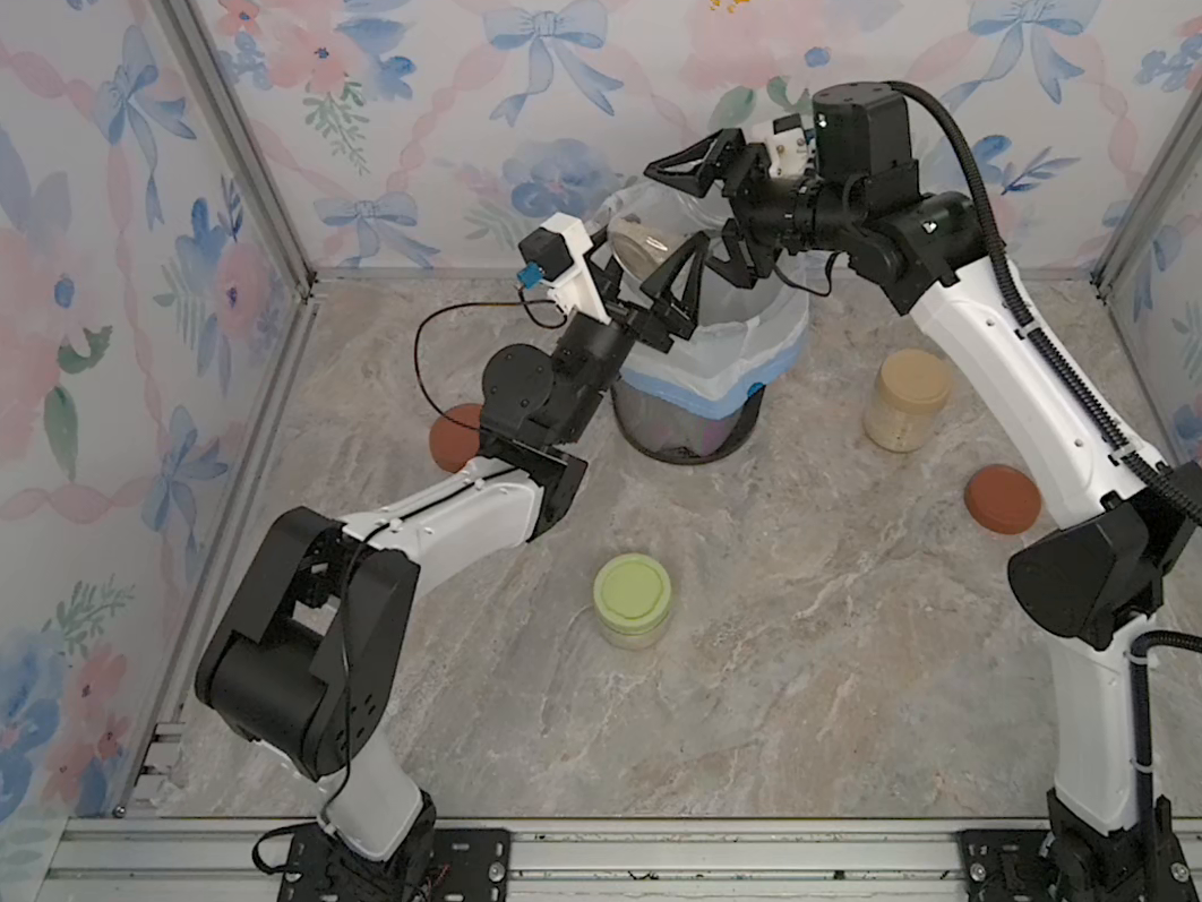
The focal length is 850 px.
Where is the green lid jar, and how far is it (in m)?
(633, 595), 0.858 m
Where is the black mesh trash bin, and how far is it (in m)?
(666, 431), 0.980 m
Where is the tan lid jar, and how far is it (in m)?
(906, 401), 0.960 m
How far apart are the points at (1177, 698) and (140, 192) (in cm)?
120.2
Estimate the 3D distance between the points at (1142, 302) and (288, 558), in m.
1.17
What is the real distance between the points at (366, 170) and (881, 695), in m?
0.90
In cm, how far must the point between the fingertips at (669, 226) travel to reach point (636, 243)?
4.8
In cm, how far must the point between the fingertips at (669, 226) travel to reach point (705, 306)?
8.1
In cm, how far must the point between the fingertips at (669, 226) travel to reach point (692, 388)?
18.1
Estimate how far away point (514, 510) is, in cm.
62.6
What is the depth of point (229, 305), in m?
1.09
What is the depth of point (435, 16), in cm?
96.6
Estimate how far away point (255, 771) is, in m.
0.81
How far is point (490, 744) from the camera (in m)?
0.83
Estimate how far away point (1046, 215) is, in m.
1.19
